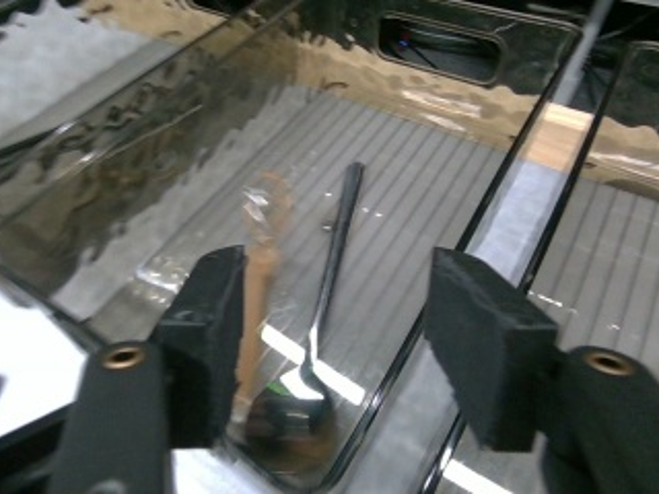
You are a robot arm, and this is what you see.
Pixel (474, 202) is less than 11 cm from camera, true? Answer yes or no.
No.

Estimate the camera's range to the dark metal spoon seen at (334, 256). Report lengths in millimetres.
Roughly 241 mm.

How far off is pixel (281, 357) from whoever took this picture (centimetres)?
Roughly 20.8 cm.

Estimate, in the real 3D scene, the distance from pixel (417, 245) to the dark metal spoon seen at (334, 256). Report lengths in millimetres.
Roughly 45 mm.

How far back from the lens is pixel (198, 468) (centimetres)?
Roughly 17.8 cm.

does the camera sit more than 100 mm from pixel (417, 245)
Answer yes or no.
Yes.

